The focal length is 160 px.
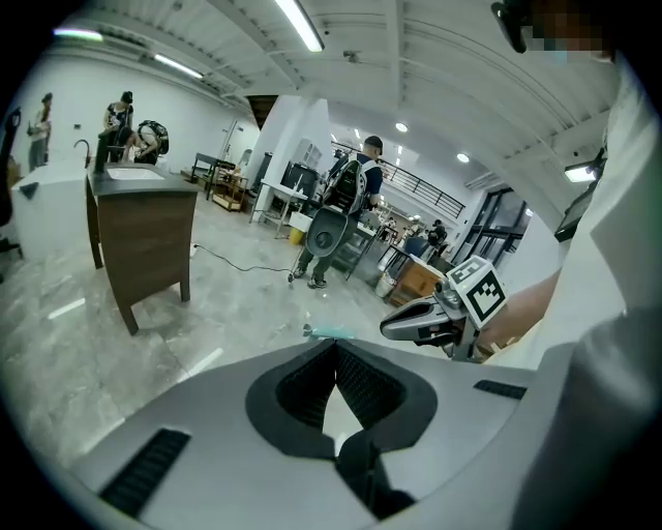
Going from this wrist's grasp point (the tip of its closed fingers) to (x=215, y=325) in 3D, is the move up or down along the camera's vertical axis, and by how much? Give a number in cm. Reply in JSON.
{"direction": "down", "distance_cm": 33.5}

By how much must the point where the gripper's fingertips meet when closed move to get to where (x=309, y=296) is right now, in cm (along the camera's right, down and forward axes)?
(-23.3, 28.1, 144.4)

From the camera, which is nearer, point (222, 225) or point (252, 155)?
point (222, 225)

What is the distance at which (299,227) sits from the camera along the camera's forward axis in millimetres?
2437

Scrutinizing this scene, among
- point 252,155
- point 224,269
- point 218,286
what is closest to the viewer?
point 218,286

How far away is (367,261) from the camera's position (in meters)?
2.67

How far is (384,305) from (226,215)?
2891 millimetres

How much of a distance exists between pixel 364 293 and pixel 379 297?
0.893 ft

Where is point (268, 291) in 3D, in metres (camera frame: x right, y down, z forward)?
(-0.569, 0.249, 1.332)

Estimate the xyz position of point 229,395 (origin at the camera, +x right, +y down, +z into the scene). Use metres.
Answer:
(-0.040, 0.051, 0.043)

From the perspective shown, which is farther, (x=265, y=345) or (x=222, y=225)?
(x=222, y=225)

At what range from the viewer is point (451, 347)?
181mm

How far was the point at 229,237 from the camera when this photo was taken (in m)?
1.76

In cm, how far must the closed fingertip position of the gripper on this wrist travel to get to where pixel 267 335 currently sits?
104.9

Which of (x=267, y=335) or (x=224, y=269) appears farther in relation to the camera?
(x=224, y=269)

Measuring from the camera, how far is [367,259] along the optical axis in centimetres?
267.0

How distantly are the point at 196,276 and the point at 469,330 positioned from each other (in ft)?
5.01

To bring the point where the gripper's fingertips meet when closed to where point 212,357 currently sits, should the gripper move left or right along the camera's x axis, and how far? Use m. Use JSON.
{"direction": "left", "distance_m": 0.651}

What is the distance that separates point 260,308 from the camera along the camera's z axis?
1117mm

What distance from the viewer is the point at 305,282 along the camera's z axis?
5.727 ft

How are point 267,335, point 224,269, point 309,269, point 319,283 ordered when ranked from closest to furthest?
point 267,335, point 224,269, point 319,283, point 309,269

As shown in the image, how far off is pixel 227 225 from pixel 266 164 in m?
1.67

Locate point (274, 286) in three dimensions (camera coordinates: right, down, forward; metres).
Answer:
(-0.546, 0.216, 1.432)

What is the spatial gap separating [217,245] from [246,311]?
958mm

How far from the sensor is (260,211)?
2.63 m

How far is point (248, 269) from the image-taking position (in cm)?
145.2

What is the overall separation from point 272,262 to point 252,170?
7.671ft
